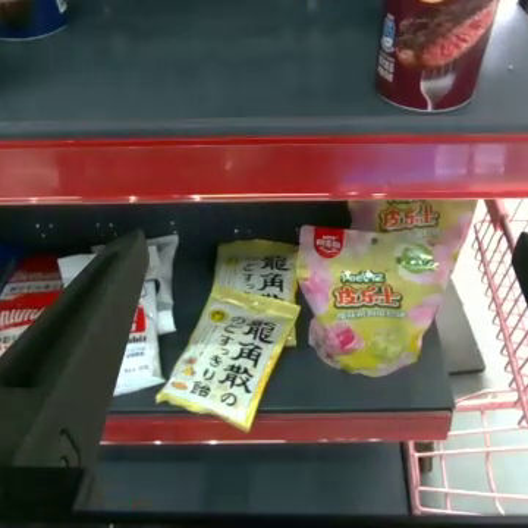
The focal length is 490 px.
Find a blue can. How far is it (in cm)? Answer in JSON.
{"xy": [37, 22], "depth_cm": 38.0}
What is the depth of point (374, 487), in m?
0.92
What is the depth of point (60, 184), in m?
0.30
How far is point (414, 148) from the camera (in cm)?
29.2
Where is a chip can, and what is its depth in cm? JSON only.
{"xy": [434, 34], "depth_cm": 26.5}
